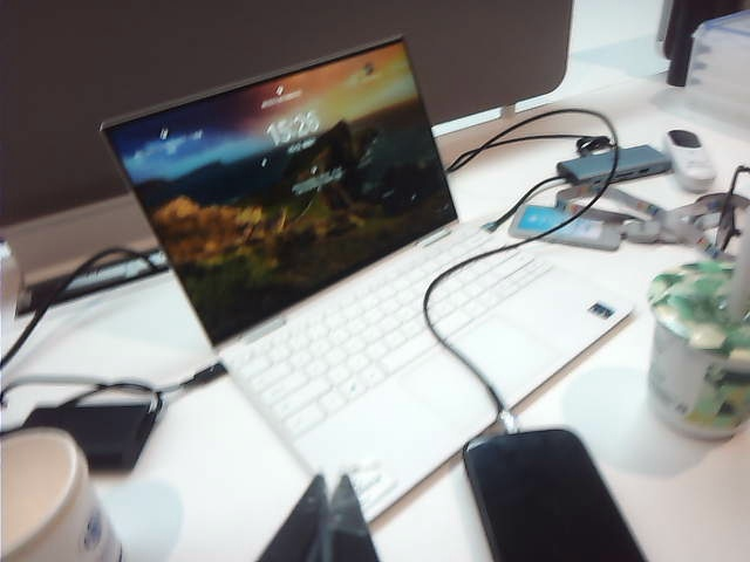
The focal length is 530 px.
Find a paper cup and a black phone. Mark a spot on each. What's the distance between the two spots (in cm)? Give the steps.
Paper cup: pixel (699, 374), depth ~ 31.3 cm
Black phone: pixel (545, 504), depth ~ 31.2 cm
Offset across the image ~ 11.8 cm
Depth offset = 31.3 - 31.2 = 0.1 cm
Total distance = sqrt(offset across the image**2 + depth offset**2) = sqrt(11.8**2 + 0.1**2) = 11.8 cm
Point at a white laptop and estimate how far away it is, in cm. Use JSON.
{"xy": [293, 192], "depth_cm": 47.7}
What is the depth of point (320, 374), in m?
0.417
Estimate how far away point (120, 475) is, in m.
0.368
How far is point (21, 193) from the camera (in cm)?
57.8
